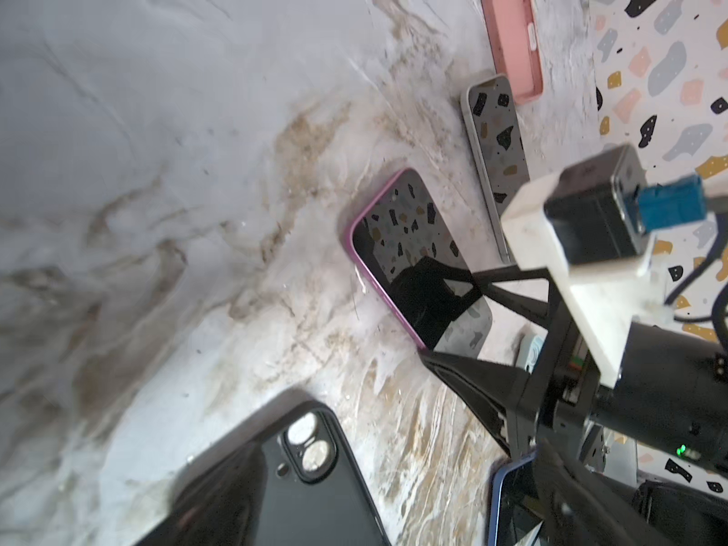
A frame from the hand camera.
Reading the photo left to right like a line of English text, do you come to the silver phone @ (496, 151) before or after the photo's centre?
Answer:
After.
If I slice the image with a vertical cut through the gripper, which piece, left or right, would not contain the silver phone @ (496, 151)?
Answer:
Left.
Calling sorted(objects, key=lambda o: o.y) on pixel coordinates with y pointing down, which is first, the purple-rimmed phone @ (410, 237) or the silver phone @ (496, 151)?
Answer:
The silver phone.
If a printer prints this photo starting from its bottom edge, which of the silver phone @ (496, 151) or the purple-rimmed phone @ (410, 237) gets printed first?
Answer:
The purple-rimmed phone.
